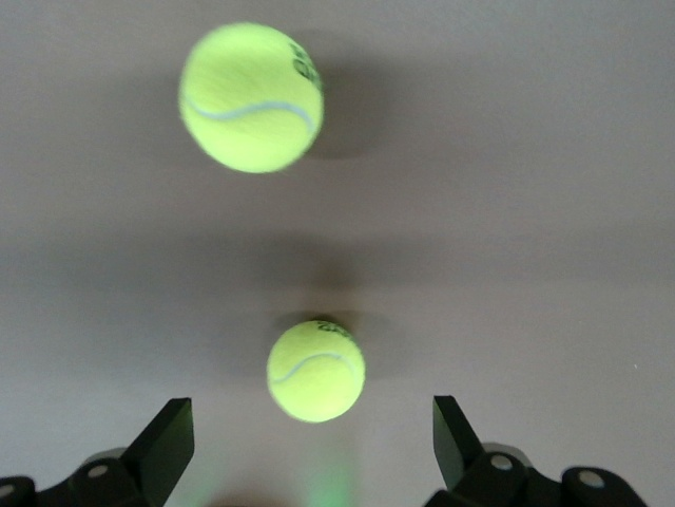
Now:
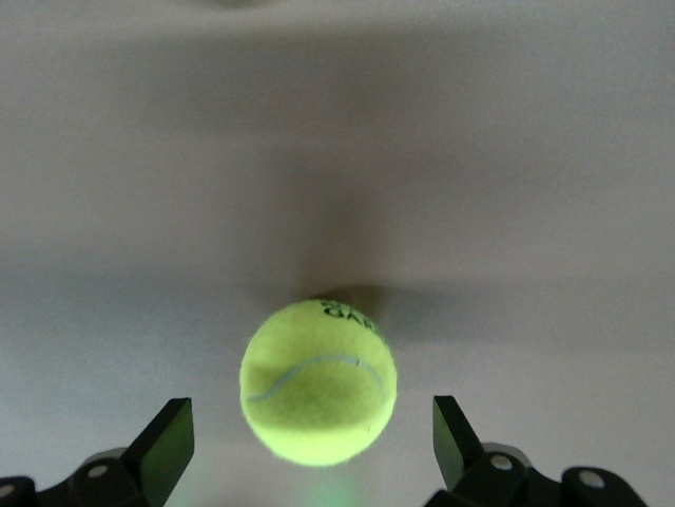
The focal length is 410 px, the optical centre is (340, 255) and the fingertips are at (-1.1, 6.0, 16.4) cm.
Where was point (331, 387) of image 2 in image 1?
[323, 372]
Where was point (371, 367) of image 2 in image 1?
[347, 360]
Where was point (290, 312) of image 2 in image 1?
[297, 328]
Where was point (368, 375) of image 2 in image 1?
[344, 365]
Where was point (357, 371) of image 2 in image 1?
[337, 363]
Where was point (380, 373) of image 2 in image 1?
[352, 364]
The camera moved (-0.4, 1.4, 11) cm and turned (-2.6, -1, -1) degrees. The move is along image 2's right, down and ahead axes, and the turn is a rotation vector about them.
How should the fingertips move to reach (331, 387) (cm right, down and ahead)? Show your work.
In image 1: (323, 372)
Lens distortion: small
Corrected for the turn = (323, 372) rotated by (2.6, 1, 1) degrees = (328, 352)
Disparity in y = 352 - 387 = -35 px
Pixels from centre = 352 - 255 = 97 px
Depth = (focal length * move down - pixels from centre * move ahead) / disparity = (410 * 1.4 - 97 * 11) / (-35) = (574 - 1067) / (-35) = -493 / (-35) = 14.1 cm
Right of the camera = (x - centre x) * depth / focal length = (331 - 340) * 14.1 / 410 = -0.3 cm
Down from the camera = (y - centre y) * depth / focal length = (387 - 255) * 14.1 / 410 = 4.5 cm
From the fingertips = (right, down, depth) - fingertips = (-0.3, 4.5, 14.1) - (-1.1, 6.0, 16.4) = (0.8, -1.5, -2.3) cm
Between the fingers? maybe
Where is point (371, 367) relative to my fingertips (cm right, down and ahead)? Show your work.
In image 1: (347, 360)
Lens distortion: small
Corrected for the turn = (347, 360) rotated by (2.6, 1, 1) degrees = (352, 341)
Disparity in y = 341 - 367 = -26 px
Pixels from centre = 341 - 255 = 86 px
Depth = (focal length * move down - pixels from centre * move ahead) / disparity = (410 * 1.4 - 86 * 11) / (-26) = (574 - 946) / (-26) = -372 / (-26) = 14.3 cm
Right of the camera = (x - centre x) * depth / focal length = (371 - 340) * 14.3 / 410 = 1.1 cm
Down from the camera = (y - centre y) * depth / focal length = (367 - 255) * 14.3 / 410 = 3.9 cm
From the fingertips = (right, down, depth) - fingertips = (1.1, 3.9, 14.3) - (-1.1, 6.0, 16.4) = (2.2, -2.1, -2.1) cm
Between the fingers? no
